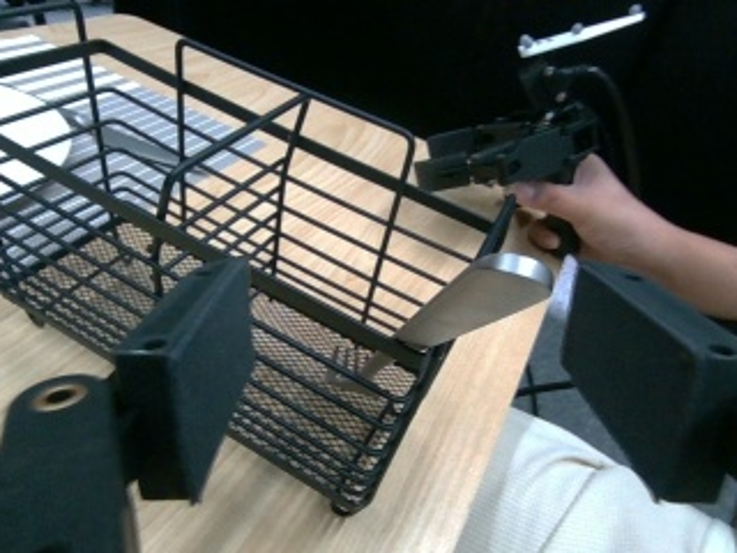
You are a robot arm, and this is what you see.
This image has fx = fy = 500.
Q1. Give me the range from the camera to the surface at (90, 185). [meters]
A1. 0.156 meters

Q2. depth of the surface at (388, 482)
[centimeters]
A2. 24.0 centimeters

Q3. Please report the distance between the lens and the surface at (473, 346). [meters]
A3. 0.319 meters

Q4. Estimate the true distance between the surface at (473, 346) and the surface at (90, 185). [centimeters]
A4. 23.6 centimeters

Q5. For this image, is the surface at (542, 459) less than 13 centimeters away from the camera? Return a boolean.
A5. false

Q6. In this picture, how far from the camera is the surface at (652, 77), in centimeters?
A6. 102.1 centimeters

